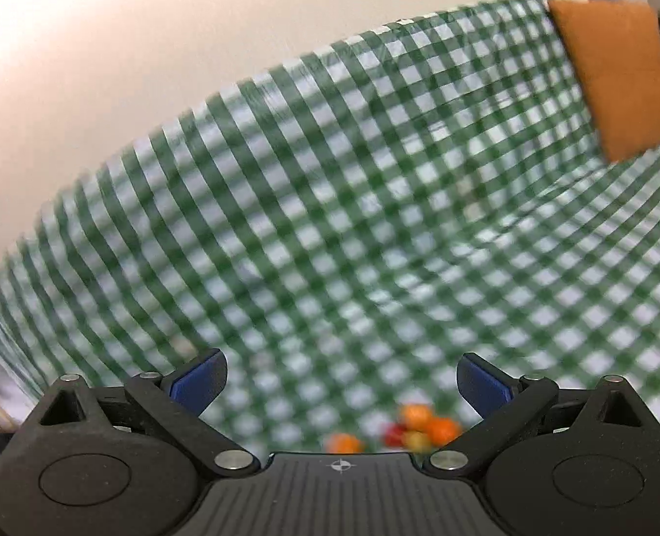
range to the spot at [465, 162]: 62.7 cm
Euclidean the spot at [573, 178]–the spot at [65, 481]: 86.5 cm
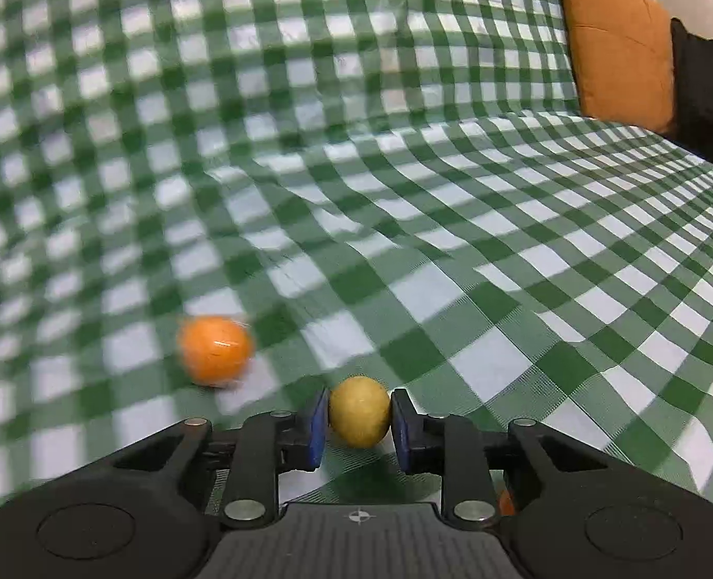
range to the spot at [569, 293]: 23.9 cm
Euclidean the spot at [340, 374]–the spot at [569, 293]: 16.6 cm
